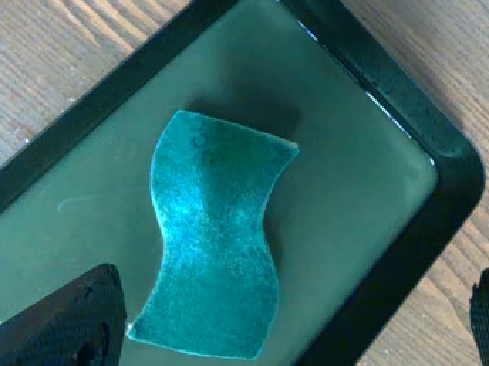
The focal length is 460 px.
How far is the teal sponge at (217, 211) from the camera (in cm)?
22.3
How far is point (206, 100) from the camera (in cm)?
26.3
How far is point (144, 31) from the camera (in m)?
0.260
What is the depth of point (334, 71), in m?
0.287
